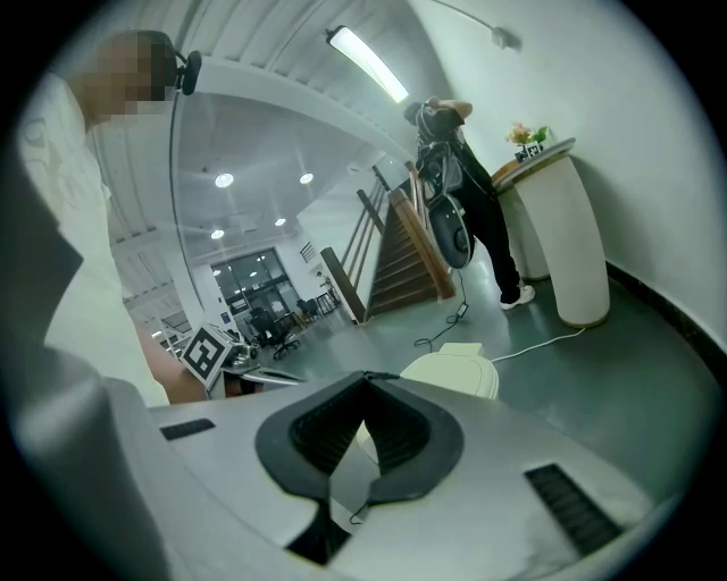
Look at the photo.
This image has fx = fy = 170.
**Check if the spot at pixel (419, 235) is closer to camera than the point near (461, 370). Reply YES or NO.**
NO

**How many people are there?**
Two people

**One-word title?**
Indoors

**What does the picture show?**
A fisheye view from a gripper of an indoor space with two people, a staircase, a curved white counter with flowers, and a green floor.

**Of the spot at pixel (517, 227) and the spot at pixel (390, 295), which is a longer way from the camera? Reply in plain English.**
The spot at pixel (390, 295).

